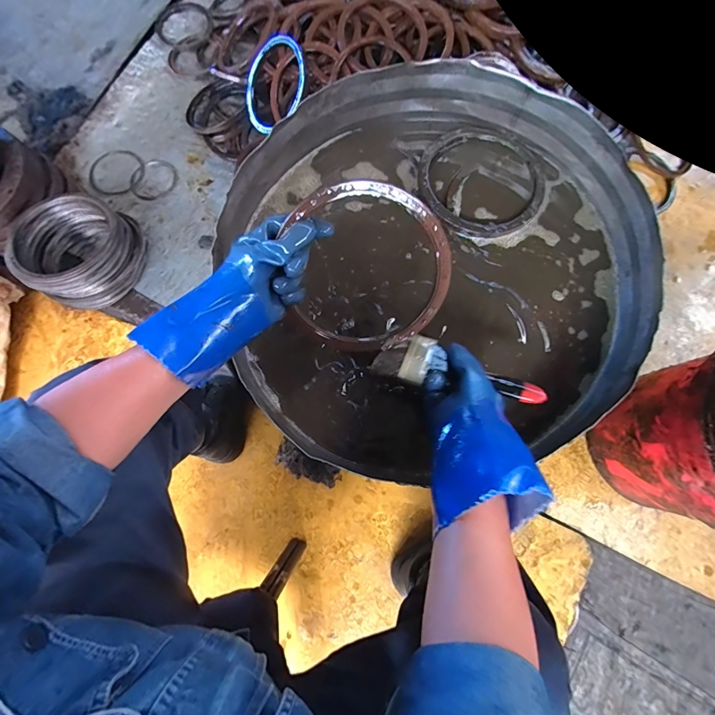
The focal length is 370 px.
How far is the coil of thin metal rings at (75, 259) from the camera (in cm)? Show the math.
Edges: (4, 251), (146, 251)
Real span ≈ 31.4 cm
Span in pixels = 146 - 4 = 142 px
Distance = focal length · real span / span in pixels = 370 · 31.4 / 142 = 81.8 cm
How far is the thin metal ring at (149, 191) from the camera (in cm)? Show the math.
Edges: (134, 182), (178, 181)
Real span ≈ 11.3 cm
Span in pixels = √((178 - 134)² + (182 - 181)²) = 44 px
Distance = focal length · real span / span in pixels = 370 · 11.3 / 44 = 95.0 cm
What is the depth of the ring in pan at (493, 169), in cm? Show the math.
Edges: (416, 176), (557, 176)
Real span ≈ 22.0 cm
Span in pixels = 557 - 416 = 141 px
Distance = focal length · real span / span in pixels = 370 · 22.0 / 141 = 57.7 cm
